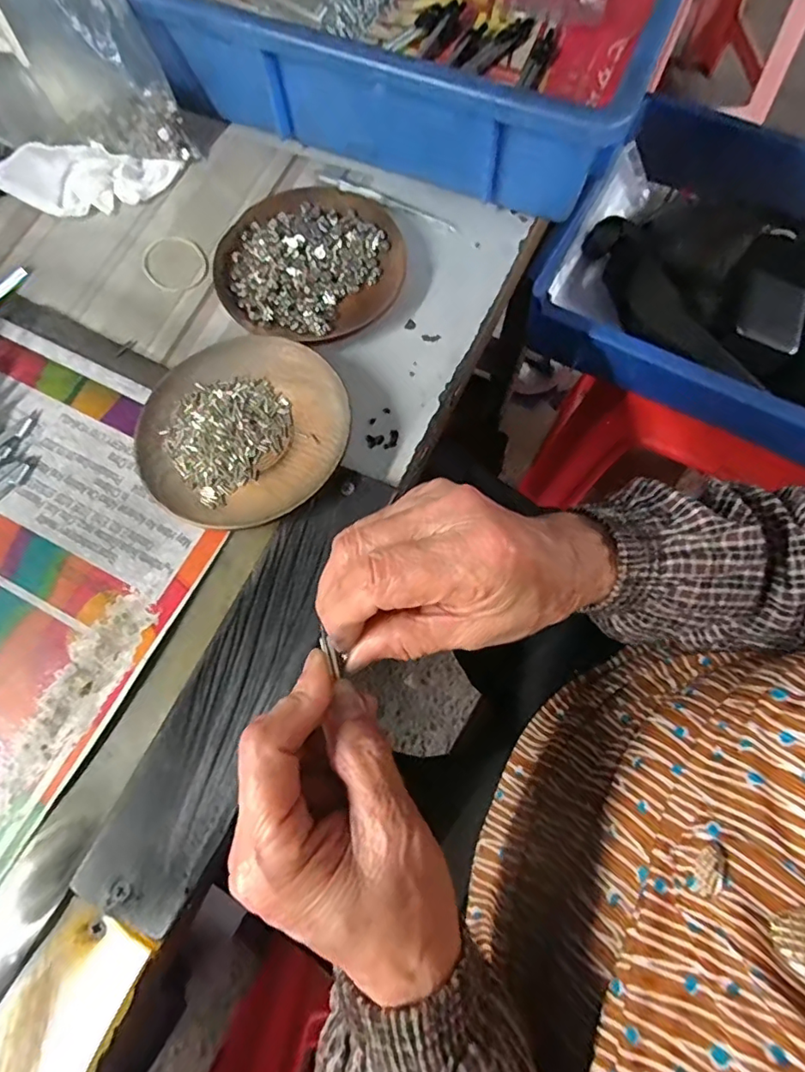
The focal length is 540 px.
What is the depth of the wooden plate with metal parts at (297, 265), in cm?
33.6
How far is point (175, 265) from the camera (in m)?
0.349
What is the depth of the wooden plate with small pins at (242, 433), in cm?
29.6
